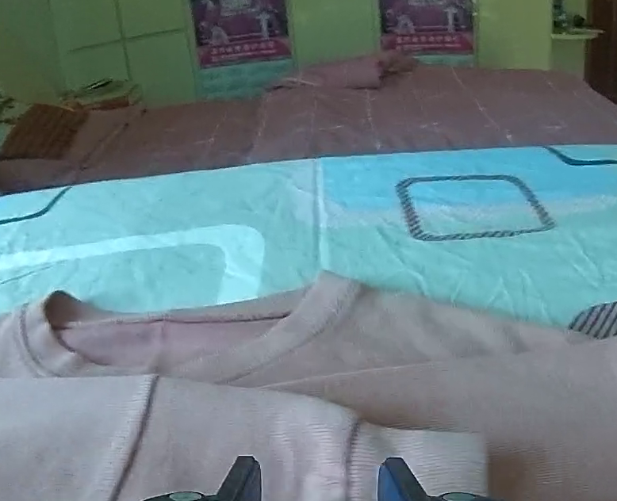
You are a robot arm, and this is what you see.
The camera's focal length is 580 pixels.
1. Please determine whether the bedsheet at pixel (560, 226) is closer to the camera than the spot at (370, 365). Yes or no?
No.
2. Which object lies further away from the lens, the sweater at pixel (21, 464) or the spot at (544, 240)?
spot at (544, 240)
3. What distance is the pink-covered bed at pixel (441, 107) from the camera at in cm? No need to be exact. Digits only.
146
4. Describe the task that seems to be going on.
The gripper seems to be handling or folding a pale pink sweater laid on a patterned cloth.
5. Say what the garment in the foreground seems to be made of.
It seems to be made of a soft, ribbed knit fabric.
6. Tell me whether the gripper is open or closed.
It is open.
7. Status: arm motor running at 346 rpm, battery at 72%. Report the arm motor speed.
346 rpm
